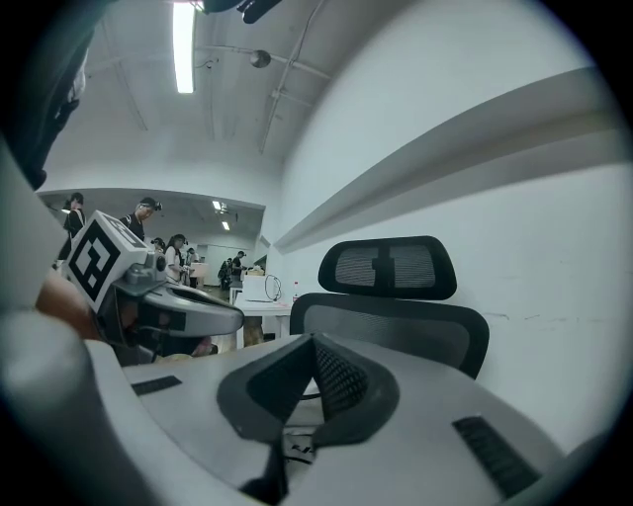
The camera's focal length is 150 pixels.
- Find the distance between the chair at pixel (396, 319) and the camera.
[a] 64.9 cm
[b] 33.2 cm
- [b]
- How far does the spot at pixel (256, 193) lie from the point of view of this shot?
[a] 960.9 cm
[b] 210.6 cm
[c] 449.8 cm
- [b]
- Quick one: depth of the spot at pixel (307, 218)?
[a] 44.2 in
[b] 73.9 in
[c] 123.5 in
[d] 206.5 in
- [a]
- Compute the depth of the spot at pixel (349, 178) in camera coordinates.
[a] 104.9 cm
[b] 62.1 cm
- [b]
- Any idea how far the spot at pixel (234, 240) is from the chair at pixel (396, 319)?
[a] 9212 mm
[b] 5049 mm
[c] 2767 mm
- [b]
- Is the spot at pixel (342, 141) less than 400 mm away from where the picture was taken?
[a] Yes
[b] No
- [b]
